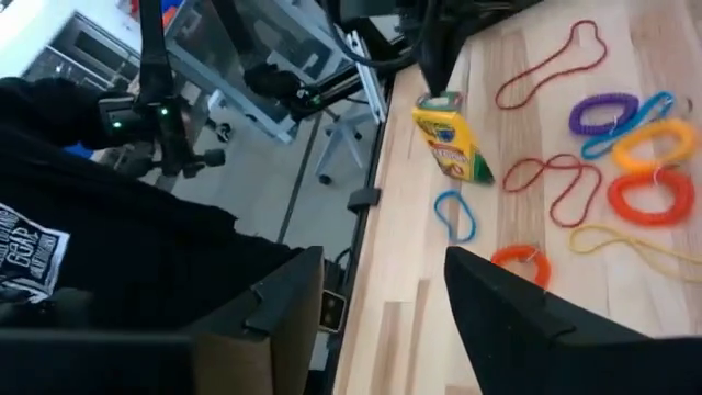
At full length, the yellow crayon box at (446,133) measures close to 10.3 cm.
